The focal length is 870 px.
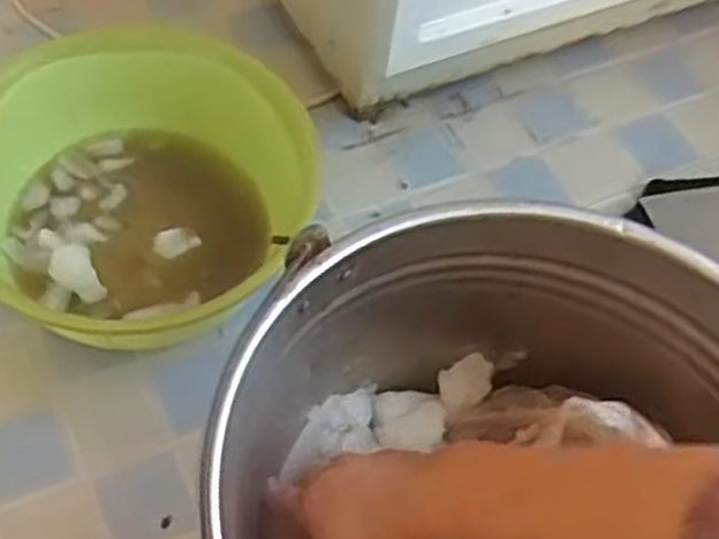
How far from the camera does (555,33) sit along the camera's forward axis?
92.7cm

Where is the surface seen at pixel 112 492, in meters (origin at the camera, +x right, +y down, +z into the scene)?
(-0.194, 0.176, 0.668)

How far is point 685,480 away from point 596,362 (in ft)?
0.74

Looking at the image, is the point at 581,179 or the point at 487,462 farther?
the point at 581,179

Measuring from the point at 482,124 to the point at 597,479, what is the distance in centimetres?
59.8

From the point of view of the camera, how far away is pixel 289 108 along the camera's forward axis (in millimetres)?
743

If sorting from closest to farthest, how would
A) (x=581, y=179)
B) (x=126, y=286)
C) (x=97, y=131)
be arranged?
(x=126, y=286)
(x=97, y=131)
(x=581, y=179)

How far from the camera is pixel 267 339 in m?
0.44

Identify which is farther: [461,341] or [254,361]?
[461,341]

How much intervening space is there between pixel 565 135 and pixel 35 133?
1.692ft

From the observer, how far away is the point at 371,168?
2.773 feet

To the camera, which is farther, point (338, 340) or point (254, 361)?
point (338, 340)

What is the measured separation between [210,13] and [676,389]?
0.66 m

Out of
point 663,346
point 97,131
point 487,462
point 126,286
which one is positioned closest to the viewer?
point 487,462

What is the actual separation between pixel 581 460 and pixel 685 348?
0.19m

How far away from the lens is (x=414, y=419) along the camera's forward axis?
59.2cm

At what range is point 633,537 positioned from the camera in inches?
13.76

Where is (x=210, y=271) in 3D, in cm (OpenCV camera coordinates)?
(-12.8, 0.1, 74.0)

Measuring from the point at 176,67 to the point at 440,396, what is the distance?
379mm

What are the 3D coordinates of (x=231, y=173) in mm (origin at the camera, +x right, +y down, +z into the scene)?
(-119, -89, 797)

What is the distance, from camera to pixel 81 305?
0.71m

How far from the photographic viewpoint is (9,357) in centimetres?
71.9

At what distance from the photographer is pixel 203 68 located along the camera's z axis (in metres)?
0.76
